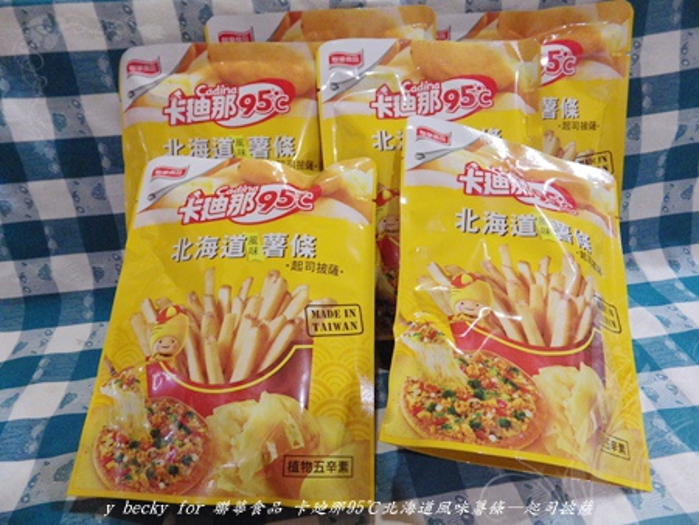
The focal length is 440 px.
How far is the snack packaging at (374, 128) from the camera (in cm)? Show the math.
Endpoints: (385, 38), (385, 337)
Physical span ~ 17.0 cm
Apparent span = 337 - 38 = 299 px
Distance = focal length * physical span / apparent span = 440 * 17.0 / 299 = 25.0 cm
